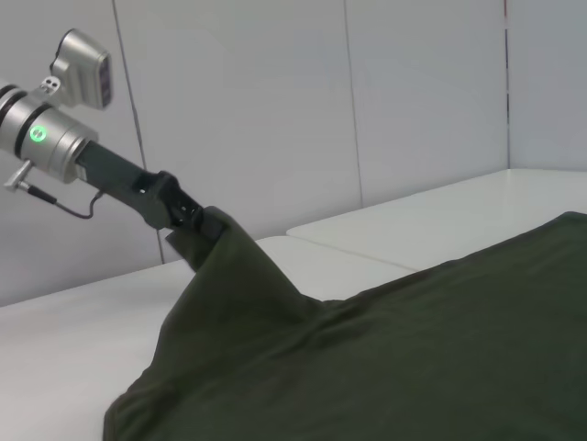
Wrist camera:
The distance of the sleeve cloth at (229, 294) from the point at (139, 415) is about 5.6 inches.
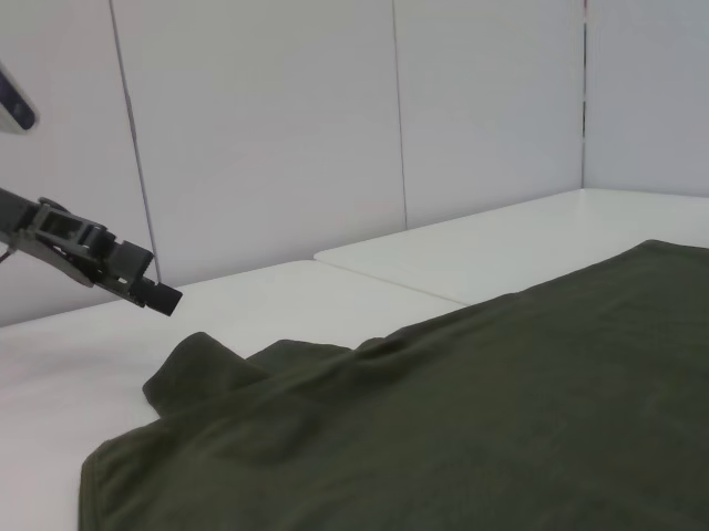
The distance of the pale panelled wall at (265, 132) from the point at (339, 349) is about 16.1 inches.
